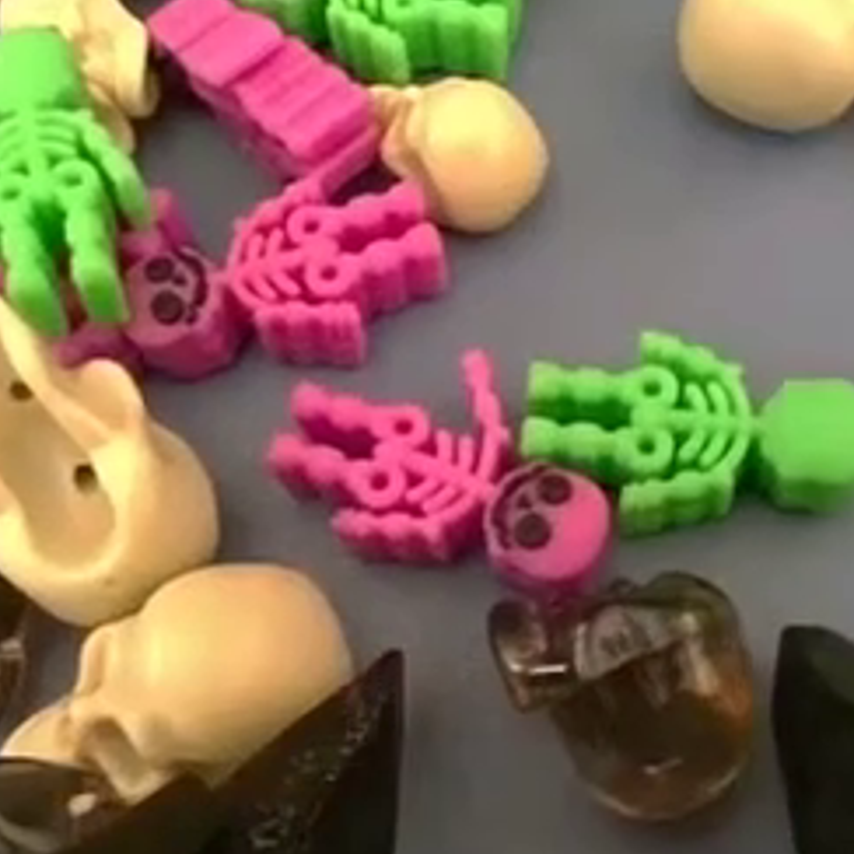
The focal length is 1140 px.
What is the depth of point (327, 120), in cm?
12.2
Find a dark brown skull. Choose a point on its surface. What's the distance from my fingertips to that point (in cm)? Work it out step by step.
Where the fingertips would meet: at (567, 686), depth ≈ 11.0 cm
Dark brown skull: at (624, 691), depth ≈ 9.9 cm
Ahead = object depth - fingertip depth = 9.9 - 11.0 = -1.1 cm
Right of the fingertips ≈ 0.4 cm
Down from the fingertips ≈ -0.1 cm
Straight-line distance = √(ahead² + right² + down²) = √((-1.1)² + 0.4² + (-0.1)²) = 1.2 cm
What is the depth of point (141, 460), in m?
0.104
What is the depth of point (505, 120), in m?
0.121
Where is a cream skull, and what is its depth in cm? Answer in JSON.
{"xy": [190, 680], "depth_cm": 9.6}
